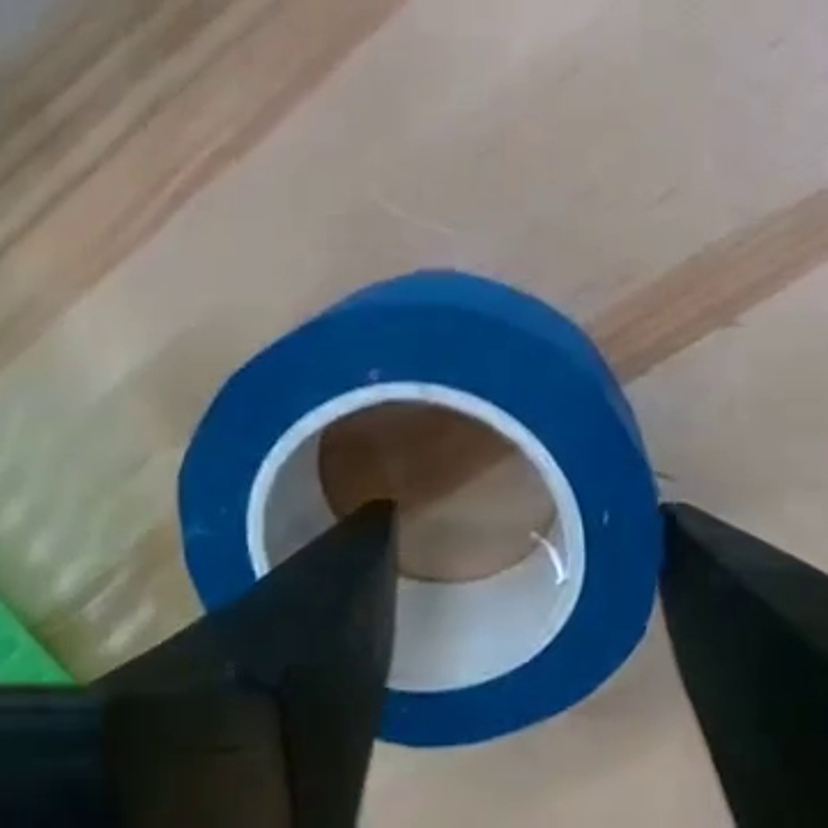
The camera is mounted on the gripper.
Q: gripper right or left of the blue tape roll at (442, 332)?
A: right
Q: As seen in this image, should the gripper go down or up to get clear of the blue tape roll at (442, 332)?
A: down
